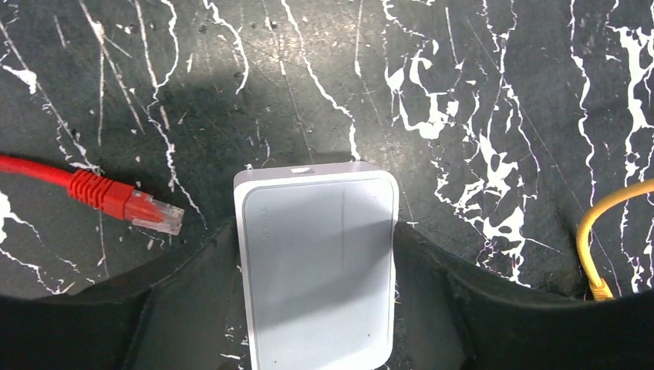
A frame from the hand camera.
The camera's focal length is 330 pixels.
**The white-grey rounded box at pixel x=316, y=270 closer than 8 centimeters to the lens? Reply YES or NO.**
NO

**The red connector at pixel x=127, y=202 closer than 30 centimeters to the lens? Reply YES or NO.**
YES

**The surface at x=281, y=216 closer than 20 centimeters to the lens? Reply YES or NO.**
YES

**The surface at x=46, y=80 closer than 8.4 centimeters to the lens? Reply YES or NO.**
NO

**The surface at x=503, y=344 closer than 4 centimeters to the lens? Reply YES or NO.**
NO

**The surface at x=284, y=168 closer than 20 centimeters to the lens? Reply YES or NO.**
YES

